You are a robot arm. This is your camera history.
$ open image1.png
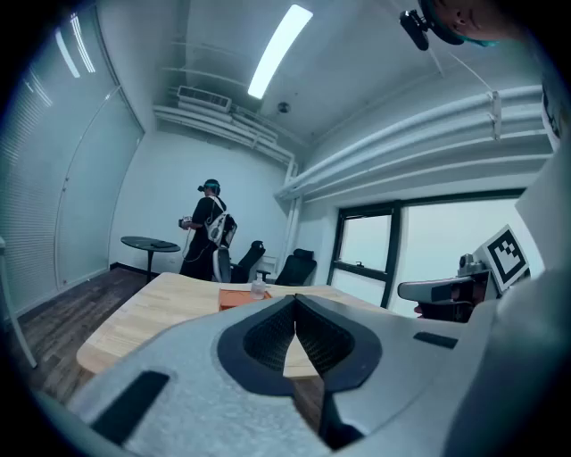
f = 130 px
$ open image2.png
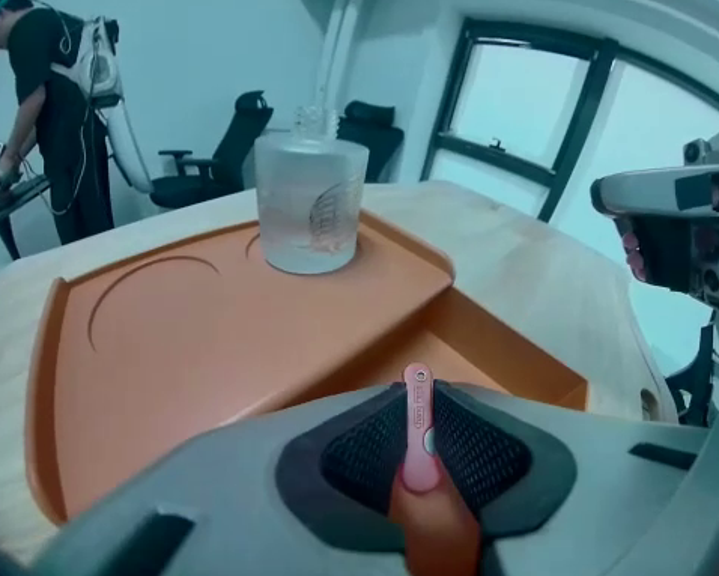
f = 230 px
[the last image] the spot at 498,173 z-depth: 116 centimetres.
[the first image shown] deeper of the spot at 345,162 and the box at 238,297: The spot at 345,162.
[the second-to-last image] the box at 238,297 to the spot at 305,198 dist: 232 centimetres.
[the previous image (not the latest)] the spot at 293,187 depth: 239 centimetres.
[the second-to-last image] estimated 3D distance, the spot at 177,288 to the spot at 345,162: 181 centimetres.
